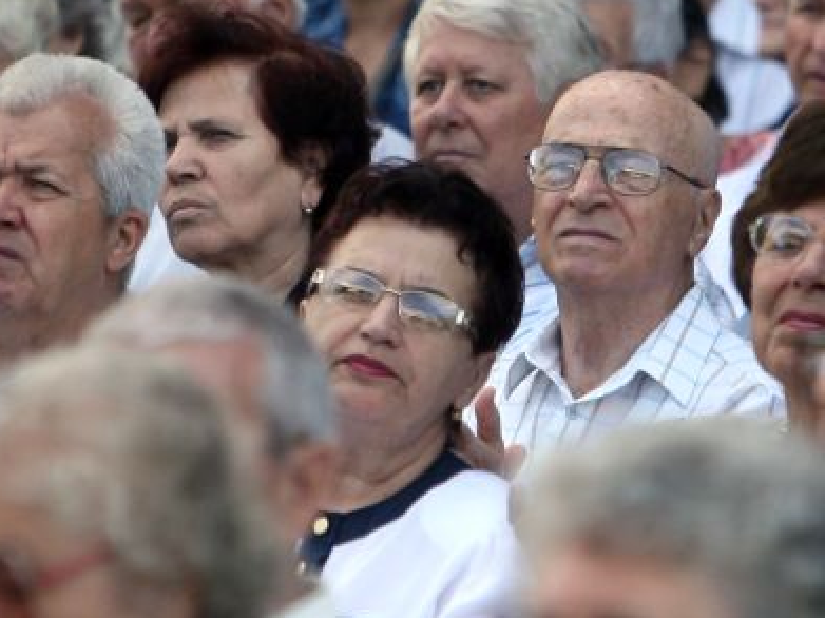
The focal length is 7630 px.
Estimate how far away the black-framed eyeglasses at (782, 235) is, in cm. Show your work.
Endpoints: (747, 235), (816, 235)
Physical span ≈ 11.8 cm
Apparent span = 816 − 747 = 69 px
Depth = focal length × physical span / apparent span = 7630 × 11.8 / 69 = 1304.8 cm
